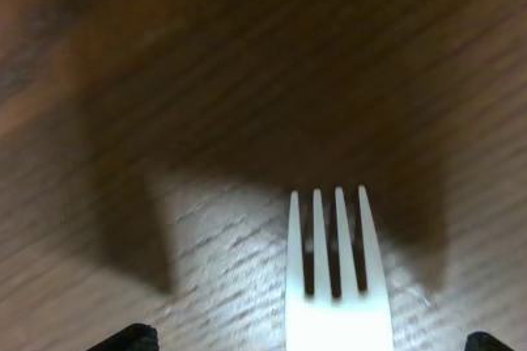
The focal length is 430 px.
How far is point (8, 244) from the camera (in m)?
0.104
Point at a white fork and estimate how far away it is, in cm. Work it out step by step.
Location: (339, 328)
Opposite edges: (285, 319), (389, 313)
Size in pixels = sqrt((389 - 285)^2 + (319 - 313)^2) = 104 px
Physical size ≈ 2.5 cm
Depth = focal length * physical size / size in pixels = 430 * 2.5 / 104 = 10.3 cm
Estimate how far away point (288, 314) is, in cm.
10.0
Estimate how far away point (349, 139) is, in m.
0.095
